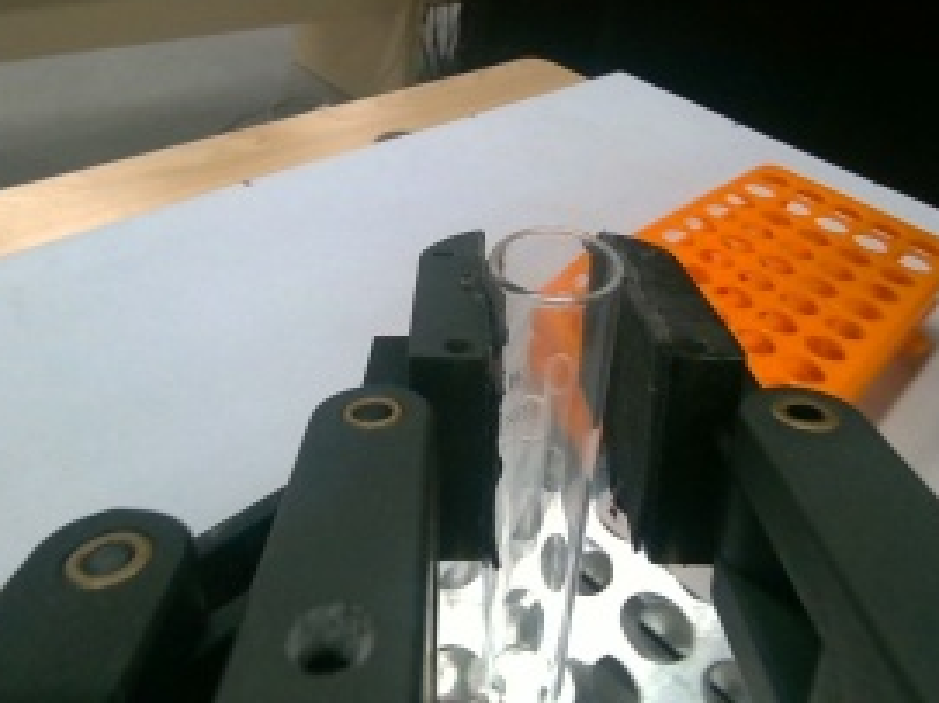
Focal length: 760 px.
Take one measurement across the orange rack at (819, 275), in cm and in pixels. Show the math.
Actual size ≈ 16.0 cm
Opposite edges: (656, 222), (924, 343)
Apparent size = √((924 - 656)² + (343 - 222)²) = 294 px
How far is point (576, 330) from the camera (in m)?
0.09
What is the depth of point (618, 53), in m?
1.46
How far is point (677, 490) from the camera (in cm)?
8.3
